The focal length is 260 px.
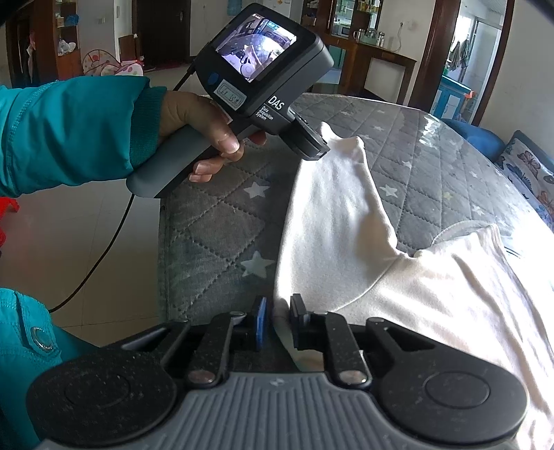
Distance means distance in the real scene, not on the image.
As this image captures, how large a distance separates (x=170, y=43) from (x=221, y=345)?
4906 millimetres

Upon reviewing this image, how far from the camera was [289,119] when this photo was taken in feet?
0.566

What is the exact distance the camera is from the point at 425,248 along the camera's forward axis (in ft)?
0.748

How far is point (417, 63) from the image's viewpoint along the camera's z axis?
6.016ft

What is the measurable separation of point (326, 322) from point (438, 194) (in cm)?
30.6

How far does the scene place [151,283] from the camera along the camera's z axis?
0.949 metres

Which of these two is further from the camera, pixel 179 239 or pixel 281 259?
pixel 179 239

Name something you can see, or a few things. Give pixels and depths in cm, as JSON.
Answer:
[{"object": "long sleeve-like strip", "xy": [332, 215], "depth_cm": 22.5}, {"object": "cream shirt", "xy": [432, 294], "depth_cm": 16.5}]

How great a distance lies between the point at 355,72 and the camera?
7.297ft

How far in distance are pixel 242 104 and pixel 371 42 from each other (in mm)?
3026

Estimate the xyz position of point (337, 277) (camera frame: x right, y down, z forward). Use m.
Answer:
(0.041, 0.025, 0.172)

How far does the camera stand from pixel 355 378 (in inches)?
2.18

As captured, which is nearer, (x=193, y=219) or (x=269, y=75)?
(x=269, y=75)

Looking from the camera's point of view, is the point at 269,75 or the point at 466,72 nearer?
the point at 269,75

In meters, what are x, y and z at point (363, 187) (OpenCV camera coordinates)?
(0.092, -0.058, 0.261)

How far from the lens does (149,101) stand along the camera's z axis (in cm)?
15.7

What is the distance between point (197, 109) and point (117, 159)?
74mm

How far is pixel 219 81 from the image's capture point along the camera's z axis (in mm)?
147
